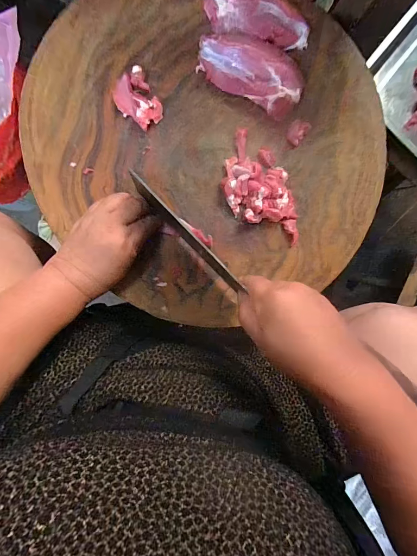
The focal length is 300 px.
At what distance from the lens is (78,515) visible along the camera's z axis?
164 mm

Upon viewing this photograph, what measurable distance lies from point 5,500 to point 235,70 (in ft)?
1.47

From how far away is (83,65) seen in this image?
1.213 ft

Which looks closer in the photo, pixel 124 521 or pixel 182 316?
pixel 124 521

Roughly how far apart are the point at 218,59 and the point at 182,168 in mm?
134

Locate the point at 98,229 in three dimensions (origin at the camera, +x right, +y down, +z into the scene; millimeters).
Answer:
(-112, -49, 309)

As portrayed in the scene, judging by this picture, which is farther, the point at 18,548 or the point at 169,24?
the point at 169,24

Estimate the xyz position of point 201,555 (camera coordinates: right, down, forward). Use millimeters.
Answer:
(-4, 149, 164)

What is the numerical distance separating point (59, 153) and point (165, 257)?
0.18 m

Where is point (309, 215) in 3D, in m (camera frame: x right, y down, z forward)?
(0.137, -0.085, 0.413)

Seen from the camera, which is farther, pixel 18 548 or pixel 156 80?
pixel 156 80

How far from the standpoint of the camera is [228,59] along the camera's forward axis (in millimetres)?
368

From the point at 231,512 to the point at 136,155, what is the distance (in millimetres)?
371

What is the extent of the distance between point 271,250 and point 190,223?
0.11 metres

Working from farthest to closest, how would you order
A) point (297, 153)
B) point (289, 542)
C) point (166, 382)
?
point (297, 153), point (166, 382), point (289, 542)

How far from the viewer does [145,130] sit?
0.38m

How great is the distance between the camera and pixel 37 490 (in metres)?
0.17

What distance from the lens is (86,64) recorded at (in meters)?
0.37

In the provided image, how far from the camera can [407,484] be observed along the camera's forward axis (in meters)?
0.24

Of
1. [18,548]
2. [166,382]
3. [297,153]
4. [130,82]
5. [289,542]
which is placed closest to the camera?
[18,548]

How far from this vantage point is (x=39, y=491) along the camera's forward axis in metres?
0.17

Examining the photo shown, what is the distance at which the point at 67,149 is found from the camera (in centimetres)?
36.9

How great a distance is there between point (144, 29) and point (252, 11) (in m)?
0.14
